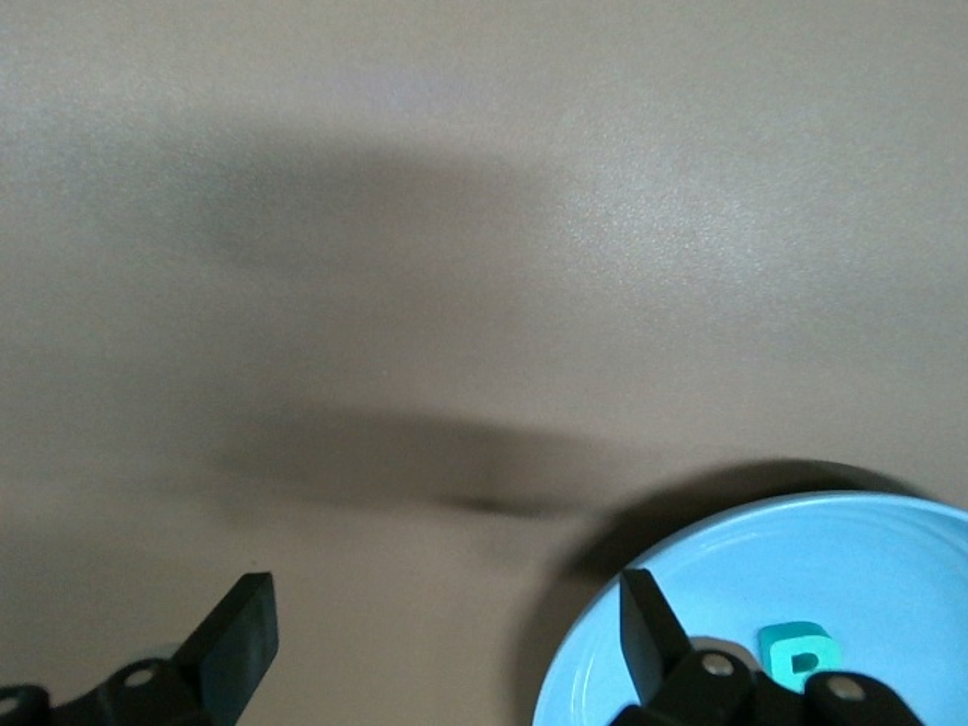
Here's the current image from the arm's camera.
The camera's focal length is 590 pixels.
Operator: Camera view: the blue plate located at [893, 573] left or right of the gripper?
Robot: right
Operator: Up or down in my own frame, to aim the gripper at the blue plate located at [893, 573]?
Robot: down
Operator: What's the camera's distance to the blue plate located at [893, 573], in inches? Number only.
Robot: 8.2
